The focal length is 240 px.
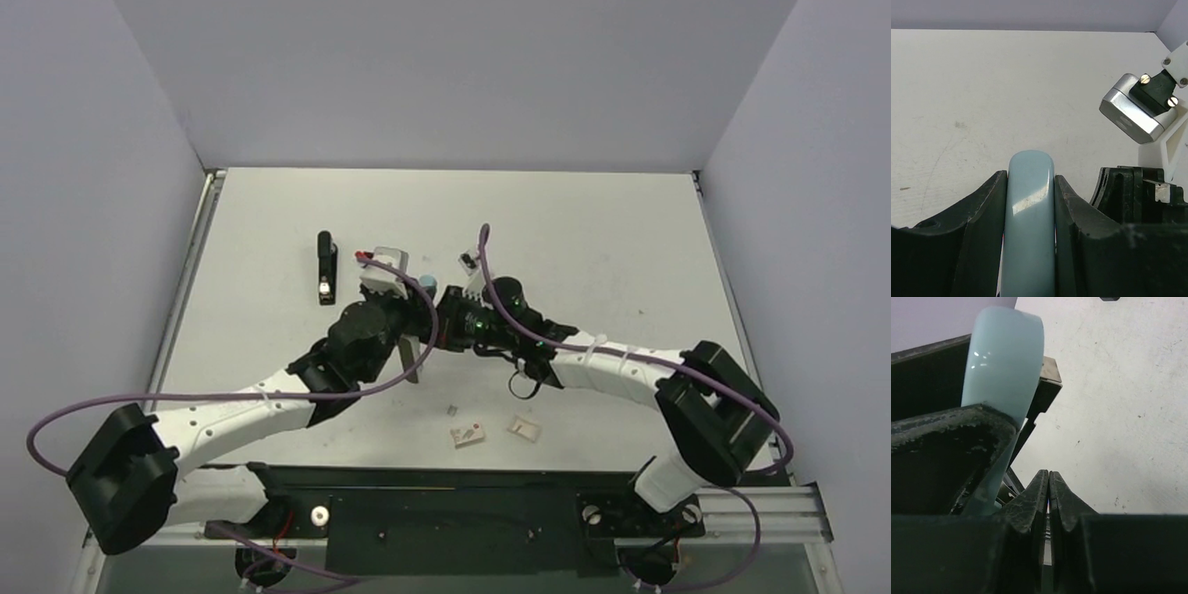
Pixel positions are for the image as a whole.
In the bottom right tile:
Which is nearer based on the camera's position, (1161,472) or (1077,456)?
(1161,472)

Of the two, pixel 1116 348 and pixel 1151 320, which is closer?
pixel 1151 320

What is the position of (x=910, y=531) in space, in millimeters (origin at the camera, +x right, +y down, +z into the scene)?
(-17, 11, 33)

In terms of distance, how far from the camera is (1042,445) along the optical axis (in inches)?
16.08

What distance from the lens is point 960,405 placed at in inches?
3.71

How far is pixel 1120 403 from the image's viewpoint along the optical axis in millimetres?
280

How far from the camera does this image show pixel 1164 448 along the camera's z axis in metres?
0.232

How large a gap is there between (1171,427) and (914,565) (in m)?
0.245

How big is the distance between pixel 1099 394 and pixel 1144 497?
138mm

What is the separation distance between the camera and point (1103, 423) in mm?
299

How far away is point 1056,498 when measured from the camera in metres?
0.095

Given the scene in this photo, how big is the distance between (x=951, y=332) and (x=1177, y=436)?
527 mm

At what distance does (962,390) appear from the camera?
0.090 m

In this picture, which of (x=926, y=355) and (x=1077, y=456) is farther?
(x=1077, y=456)

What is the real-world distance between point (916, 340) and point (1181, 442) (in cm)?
55.1

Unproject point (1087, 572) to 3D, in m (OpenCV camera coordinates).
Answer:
(0.006, 0.015, 0.029)

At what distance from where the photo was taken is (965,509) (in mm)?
79

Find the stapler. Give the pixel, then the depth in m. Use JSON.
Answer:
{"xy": [1001, 365], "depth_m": 0.055}
